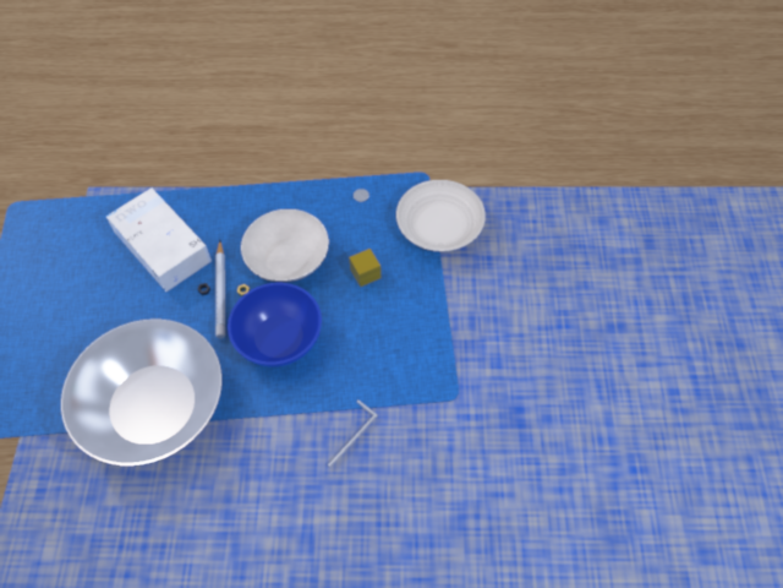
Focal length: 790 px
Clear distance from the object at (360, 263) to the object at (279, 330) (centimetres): 6.2cm
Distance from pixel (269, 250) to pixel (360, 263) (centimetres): 12.1cm
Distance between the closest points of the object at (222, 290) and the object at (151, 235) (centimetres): 0.6cm
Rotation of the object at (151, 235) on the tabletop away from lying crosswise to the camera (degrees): 48°
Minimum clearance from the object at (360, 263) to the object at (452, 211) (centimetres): 4.6cm
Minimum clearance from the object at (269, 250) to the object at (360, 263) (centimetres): 2.7cm
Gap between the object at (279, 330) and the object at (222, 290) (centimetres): 1.9cm
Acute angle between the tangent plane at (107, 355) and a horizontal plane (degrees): 48°
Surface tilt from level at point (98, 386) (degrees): 41°
